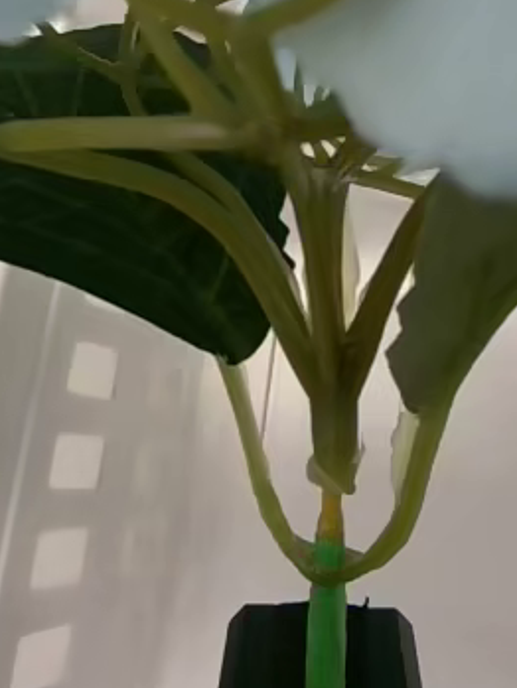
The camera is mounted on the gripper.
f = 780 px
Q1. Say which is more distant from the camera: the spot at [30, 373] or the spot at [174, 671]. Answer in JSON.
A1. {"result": "spot at [174, 671]"}

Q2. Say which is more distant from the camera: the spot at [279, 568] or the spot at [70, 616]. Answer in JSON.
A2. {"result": "spot at [279, 568]"}

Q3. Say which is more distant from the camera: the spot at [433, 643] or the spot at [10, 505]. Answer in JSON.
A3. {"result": "spot at [433, 643]"}

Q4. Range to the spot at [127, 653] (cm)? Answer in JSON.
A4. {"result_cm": 26}

